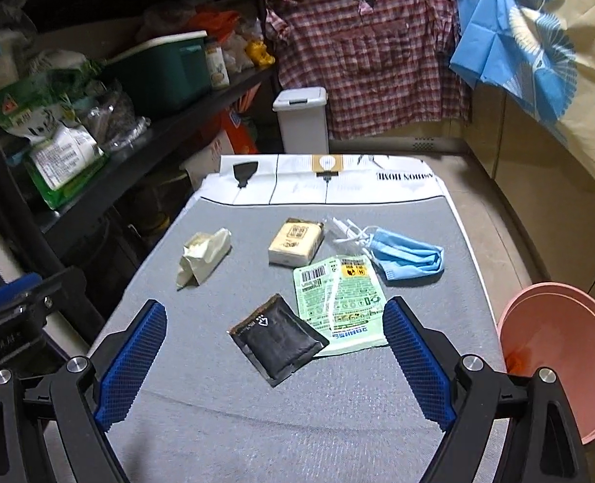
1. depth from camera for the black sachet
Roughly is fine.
Roughly 29 cm
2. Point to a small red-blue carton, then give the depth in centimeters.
Not in this picture
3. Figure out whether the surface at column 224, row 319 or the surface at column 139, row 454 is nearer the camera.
The surface at column 139, row 454
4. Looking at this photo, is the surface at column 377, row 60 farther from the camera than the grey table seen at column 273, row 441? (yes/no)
Yes
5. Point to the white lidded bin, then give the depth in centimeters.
column 303, row 120, 101 cm
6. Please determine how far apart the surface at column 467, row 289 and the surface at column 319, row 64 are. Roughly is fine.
Roughly 107 cm
